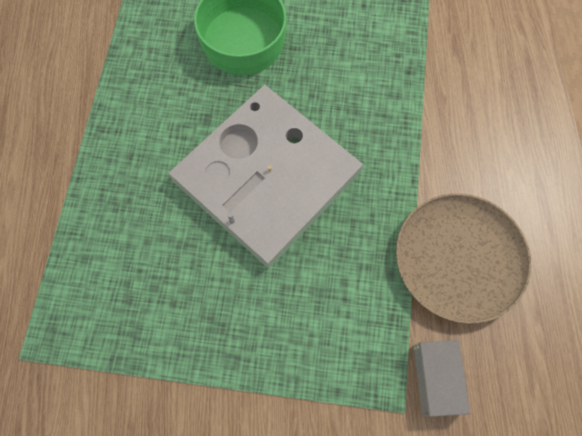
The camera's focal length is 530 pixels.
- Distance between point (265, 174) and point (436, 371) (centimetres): 28.1
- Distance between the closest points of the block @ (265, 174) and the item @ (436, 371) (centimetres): 17.4
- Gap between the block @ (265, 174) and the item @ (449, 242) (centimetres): 7.8
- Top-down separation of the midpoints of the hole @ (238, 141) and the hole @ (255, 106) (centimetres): 5.0
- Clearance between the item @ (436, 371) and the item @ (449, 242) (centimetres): 2.0
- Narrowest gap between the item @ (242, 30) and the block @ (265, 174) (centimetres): 3.2
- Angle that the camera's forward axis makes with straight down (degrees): 19
